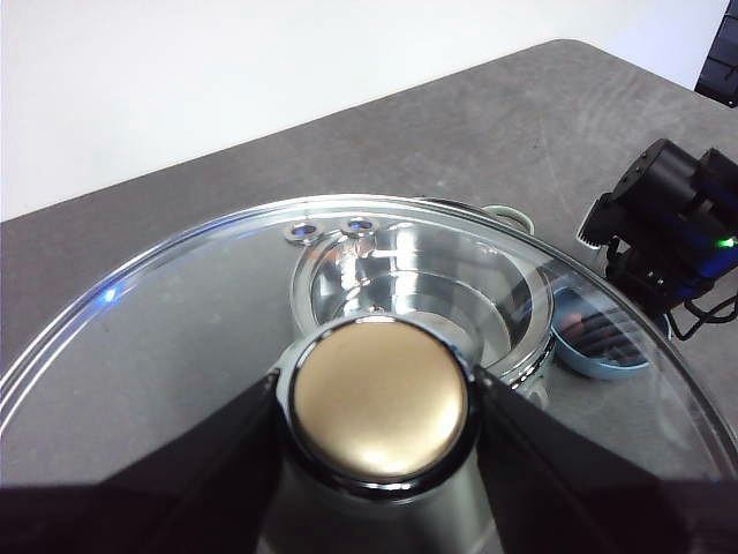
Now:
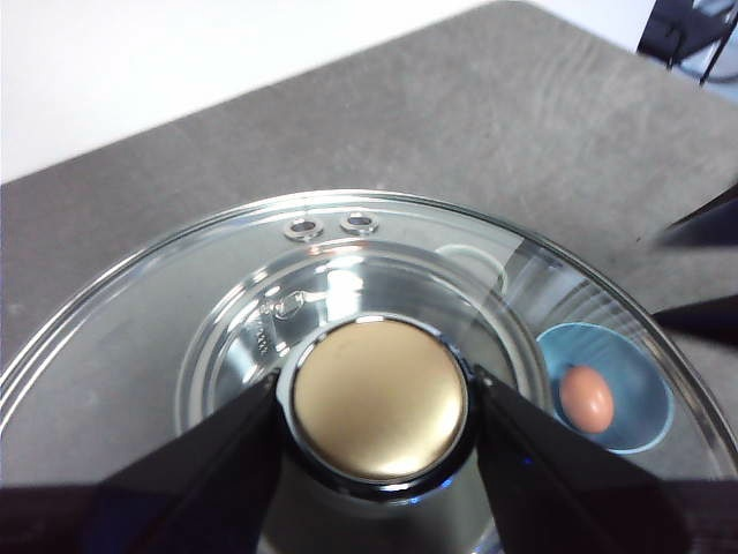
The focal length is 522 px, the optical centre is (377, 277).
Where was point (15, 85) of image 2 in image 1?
[170, 97]
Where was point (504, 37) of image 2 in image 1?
[557, 71]
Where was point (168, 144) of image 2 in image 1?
[274, 149]
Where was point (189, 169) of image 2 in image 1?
[290, 167]
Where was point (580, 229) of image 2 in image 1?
hidden
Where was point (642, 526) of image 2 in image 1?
on the gripper
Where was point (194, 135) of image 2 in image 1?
[294, 143]
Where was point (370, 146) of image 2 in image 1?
[435, 153]
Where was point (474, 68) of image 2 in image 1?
[528, 95]
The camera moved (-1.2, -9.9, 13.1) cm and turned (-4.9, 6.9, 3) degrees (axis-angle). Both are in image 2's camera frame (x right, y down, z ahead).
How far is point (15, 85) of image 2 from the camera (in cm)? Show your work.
Match in image 1: (170, 97)
Lens distortion: small
With the camera's turn undone = (170, 97) rotated by (4.9, -6.9, -3) degrees = (73, 47)
Disparity in x = 73 − 15 = 58 px
Pixels from centre = 73 − 377 = -304 px
Depth = (focal length × move right − pixels from centre × move ahead) / disparity = (522 × (-1.2) − (-304) × 13.1) / 58 = (-626.4 − (-3982.4)) / 58 = 3356 / 58 = 57.9 cm
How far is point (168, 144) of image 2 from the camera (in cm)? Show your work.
Match in image 1: (274, 149)
Lens distortion: small
With the camera's turn undone = (274, 149) rotated by (4.9, -6.9, -3) degrees = (195, 103)
Disparity in y = 103 − 144 = -41 px
Pixels from centre = 103 − 277 = -174 px
Depth = (focal length × move down − pixels from centre × move ahead) / disparity = (522 × (-9.9) − (-174) × 13.1) / (-41) = (-5167.8 − (-2279.4)) / (-41) = -2888.4 / (-41) = 70.4 cm
